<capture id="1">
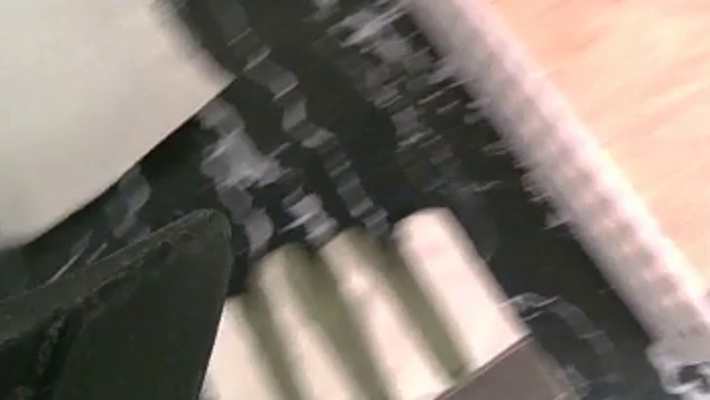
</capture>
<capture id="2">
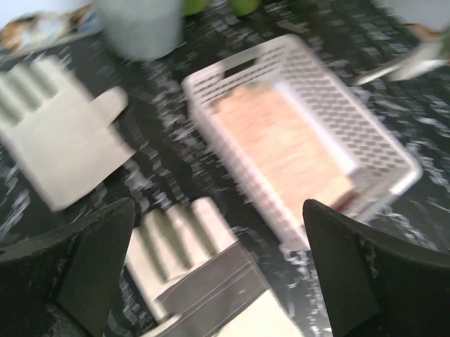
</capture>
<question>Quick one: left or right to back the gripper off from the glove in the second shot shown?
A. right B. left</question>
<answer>A</answer>
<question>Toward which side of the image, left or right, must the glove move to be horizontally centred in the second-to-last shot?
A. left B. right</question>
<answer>B</answer>
